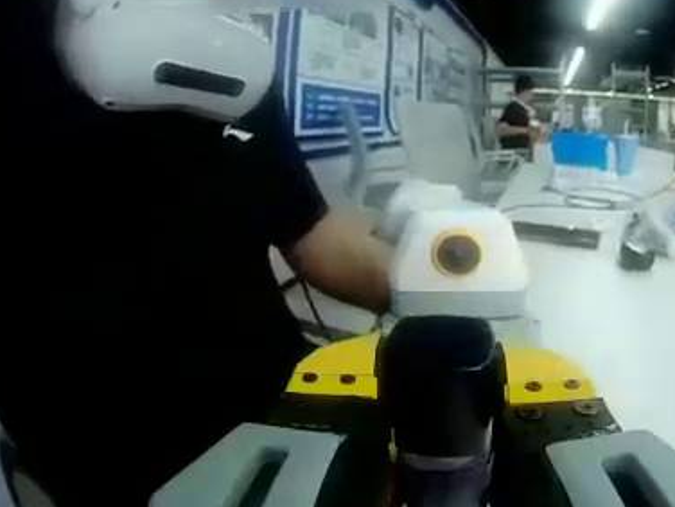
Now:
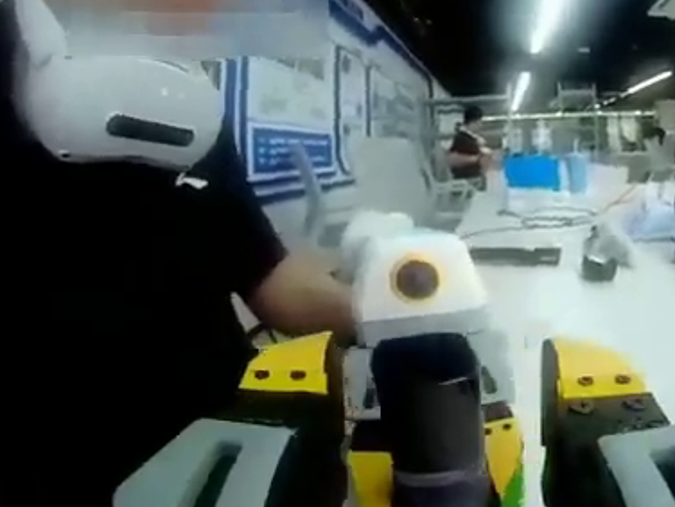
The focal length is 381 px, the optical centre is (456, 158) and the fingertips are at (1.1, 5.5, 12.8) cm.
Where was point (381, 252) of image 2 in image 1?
[425, 225]
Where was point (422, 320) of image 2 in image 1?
[460, 297]
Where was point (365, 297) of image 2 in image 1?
[404, 267]
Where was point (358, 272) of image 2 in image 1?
[400, 240]
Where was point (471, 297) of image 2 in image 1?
[511, 278]
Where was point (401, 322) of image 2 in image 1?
[438, 296]
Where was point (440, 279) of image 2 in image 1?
[482, 256]
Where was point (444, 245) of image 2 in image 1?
[488, 222]
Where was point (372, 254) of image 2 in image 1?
[416, 227]
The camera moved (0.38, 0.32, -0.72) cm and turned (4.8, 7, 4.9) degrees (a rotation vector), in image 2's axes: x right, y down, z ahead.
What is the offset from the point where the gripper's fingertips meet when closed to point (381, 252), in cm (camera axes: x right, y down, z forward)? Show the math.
Same point in image 1: (425, 225)
Lens distortion: too large to triangulate
Depth by eye ≈ 18.8 cm
Right of the camera ≈ -3.8 cm
Down from the camera ≈ 4.8 cm
From the fingertips = (right, down, depth) - fingertips = (-3.8, 4.8, 18.8) - (1.1, 5.5, 12.8) = (-4.9, -0.7, 6.0) cm
Would closing now pinch that exact spot? no
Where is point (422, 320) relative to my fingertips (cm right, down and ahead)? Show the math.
Same point in image 1: (460, 297)
Lens distortion: too large to triangulate
Depth by eye ≈ 19.2 cm
Right of the camera ≈ -1.8 cm
Down from the camera ≈ 8.8 cm
From the fingertips = (right, down, depth) - fingertips = (-1.8, 8.8, 19.2) - (1.1, 5.5, 12.8) = (-2.9, 3.3, 6.4) cm
Would closing now pinch that exact spot? no
